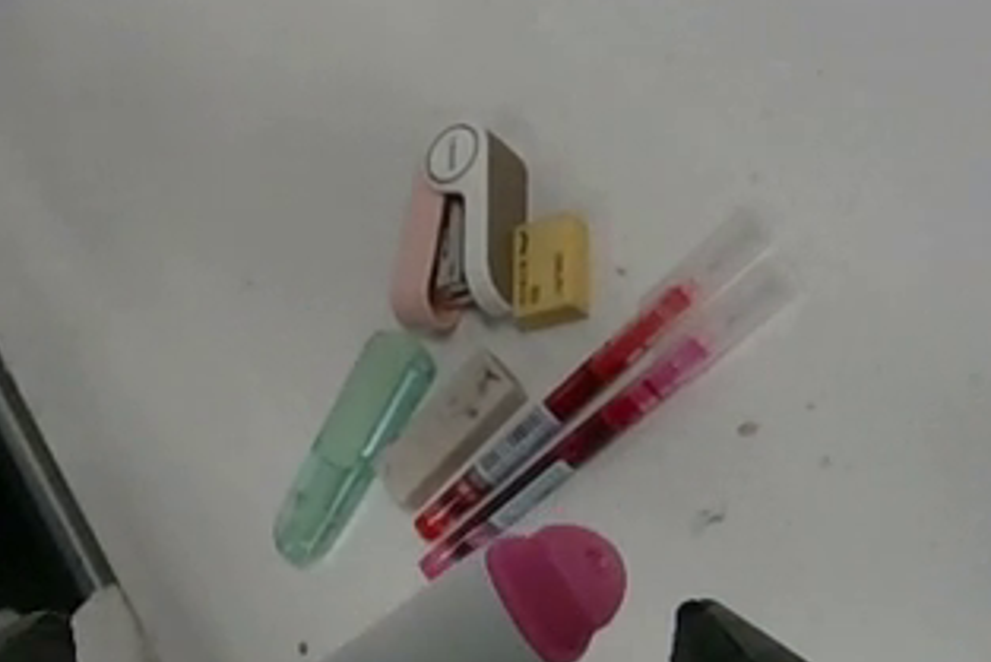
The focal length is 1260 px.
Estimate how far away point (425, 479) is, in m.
0.40
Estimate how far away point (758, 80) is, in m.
0.38
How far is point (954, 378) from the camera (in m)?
0.32
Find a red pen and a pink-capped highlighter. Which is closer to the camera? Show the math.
Red pen: at (739, 242), depth ≈ 36.6 cm
Pink-capped highlighter: at (486, 635), depth ≈ 11.7 cm
Comparison: 11.7 < 36.6
Answer: pink-capped highlighter
